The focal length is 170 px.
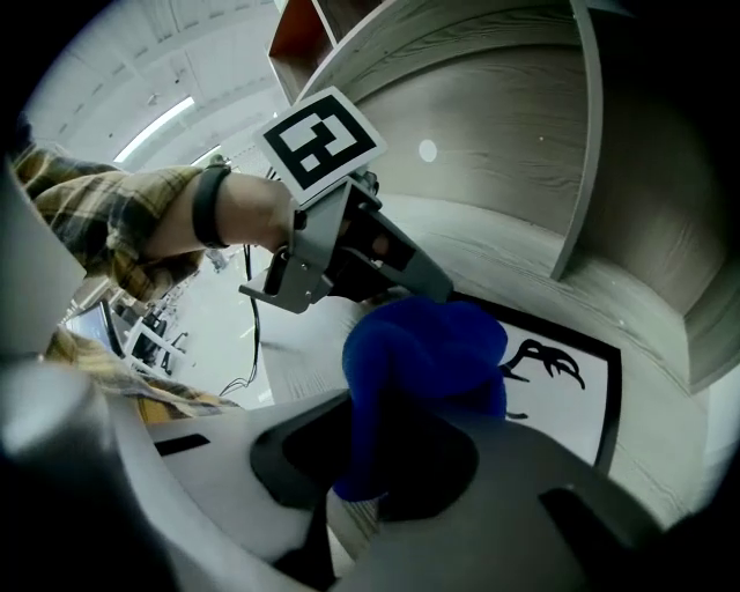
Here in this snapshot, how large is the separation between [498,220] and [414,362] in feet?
1.014

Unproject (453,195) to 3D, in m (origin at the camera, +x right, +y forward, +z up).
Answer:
(0.184, 0.332, 0.226)

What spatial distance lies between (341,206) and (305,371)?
0.162 metres

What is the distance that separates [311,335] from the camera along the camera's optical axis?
203 mm

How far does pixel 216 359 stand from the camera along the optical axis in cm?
139.7

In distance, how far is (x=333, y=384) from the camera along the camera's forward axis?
0.505ft

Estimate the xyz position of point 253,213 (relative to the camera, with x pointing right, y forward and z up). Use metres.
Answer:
(-0.078, 0.098, 0.057)

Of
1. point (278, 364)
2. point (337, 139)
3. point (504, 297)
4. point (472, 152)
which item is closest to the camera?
point (337, 139)

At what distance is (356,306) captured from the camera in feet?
0.696

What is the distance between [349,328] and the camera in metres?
0.193

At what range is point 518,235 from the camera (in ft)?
0.704

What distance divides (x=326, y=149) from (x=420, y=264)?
0.096m

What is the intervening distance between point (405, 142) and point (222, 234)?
0.440 metres

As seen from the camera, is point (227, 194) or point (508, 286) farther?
point (508, 286)

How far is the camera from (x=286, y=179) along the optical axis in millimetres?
82

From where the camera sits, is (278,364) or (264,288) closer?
(264,288)

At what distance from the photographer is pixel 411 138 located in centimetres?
30.9
